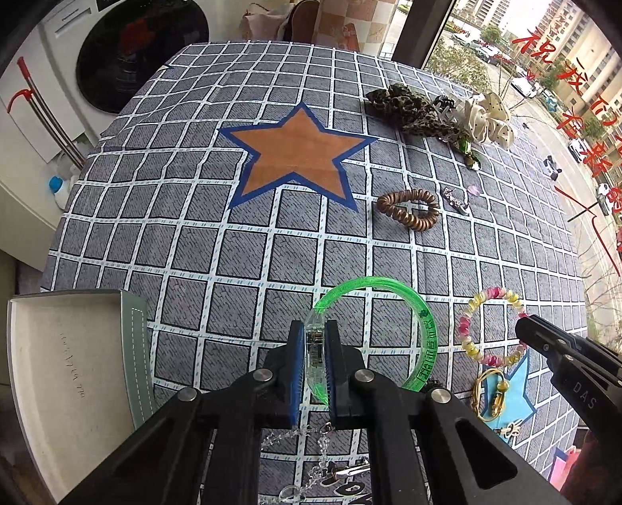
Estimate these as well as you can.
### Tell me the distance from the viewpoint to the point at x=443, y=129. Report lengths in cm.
The point at x=443, y=129 sits about 21.0 cm away.

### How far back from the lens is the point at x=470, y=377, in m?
About 0.163 m from the camera.

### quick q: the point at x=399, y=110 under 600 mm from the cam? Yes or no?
yes

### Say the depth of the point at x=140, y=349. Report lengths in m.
Looks like 0.135 m.

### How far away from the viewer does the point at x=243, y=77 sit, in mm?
Its depth is about 275 mm.

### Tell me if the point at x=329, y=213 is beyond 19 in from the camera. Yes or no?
no

